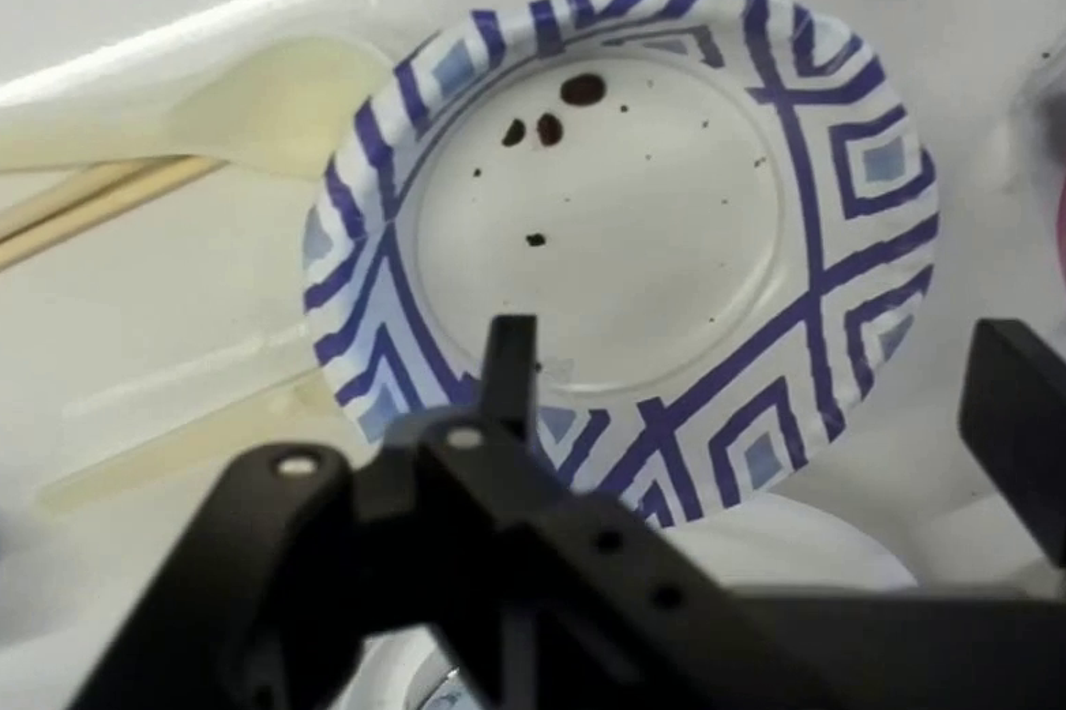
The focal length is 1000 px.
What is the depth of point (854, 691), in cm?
8.0
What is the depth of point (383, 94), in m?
0.206
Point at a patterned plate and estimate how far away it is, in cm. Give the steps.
Pixel: (687, 210)
Opposite edges: (343, 147), (914, 316)
Apparent size = √((914 − 343)² + (316 − 147)²) = 595 px
Physical size ≈ 14.3 cm
Depth = focal length × physical size / apparent size = 1000 × 14.3 / 595 = 24.0 cm
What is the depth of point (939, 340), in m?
0.300
